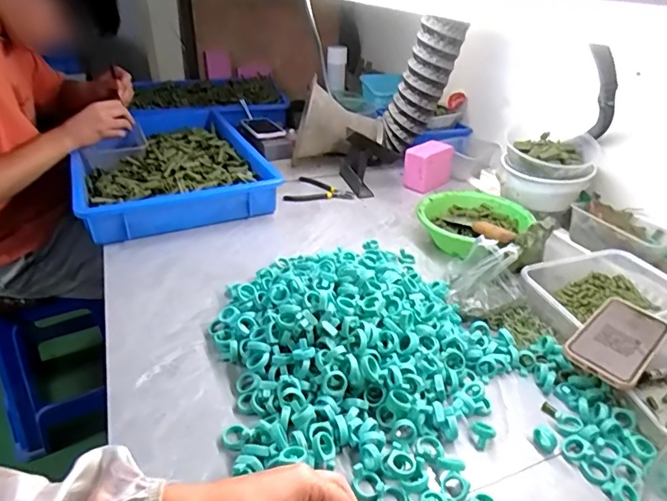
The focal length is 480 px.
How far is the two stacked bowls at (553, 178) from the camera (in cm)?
92.0
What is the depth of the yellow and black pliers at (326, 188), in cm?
108.9
